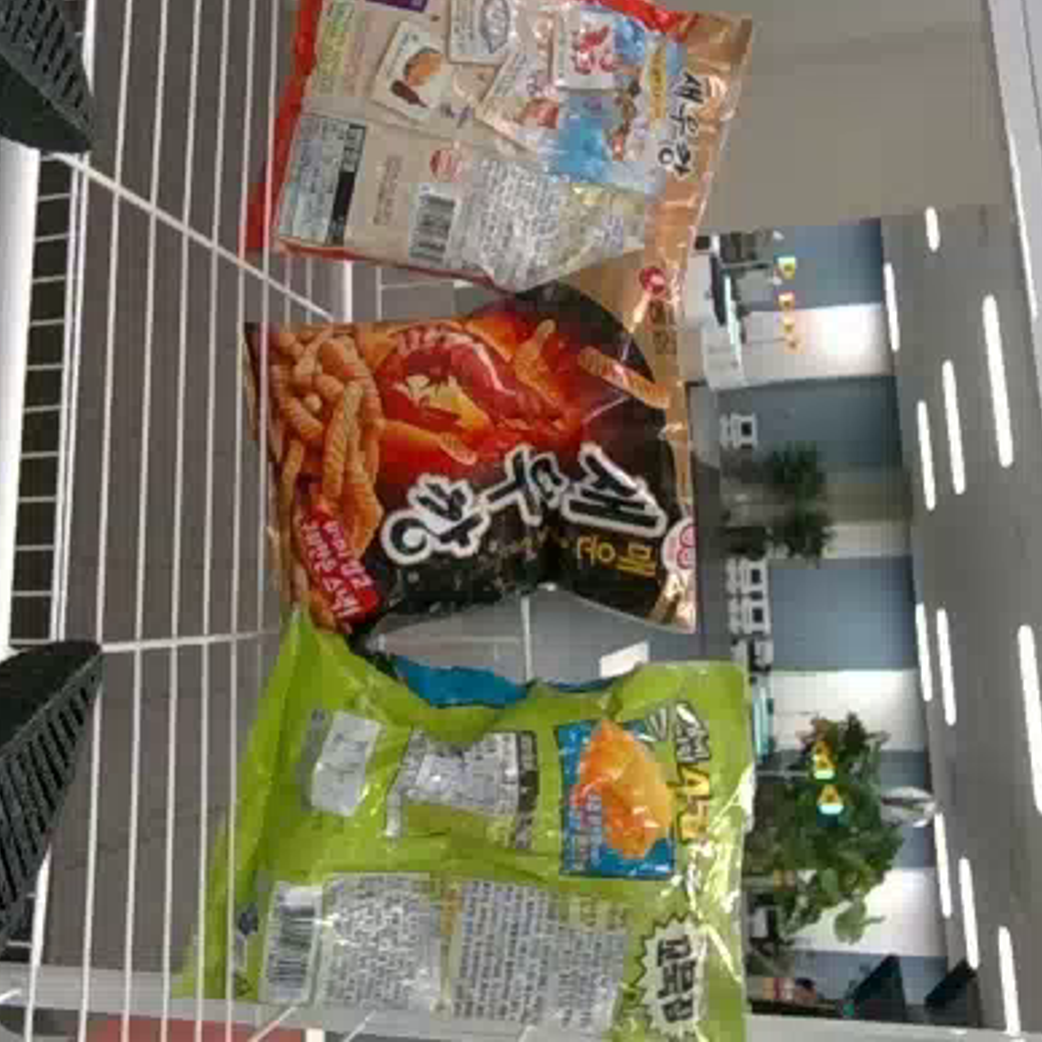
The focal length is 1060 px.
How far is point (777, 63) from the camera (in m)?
1.577
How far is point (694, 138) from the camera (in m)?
0.507
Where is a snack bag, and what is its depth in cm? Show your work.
Pixel: (468, 847)
Endpoints: (238, 806), (740, 860)
Size in pixels = √((740 - 238)² + (860 - 806)²) = 505 px
Actual size ≈ 22.3 cm
Distance = focal length · actual size / size in pixels = 1060 · 22.3 / 505 = 46.8 cm
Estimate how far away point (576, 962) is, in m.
0.449
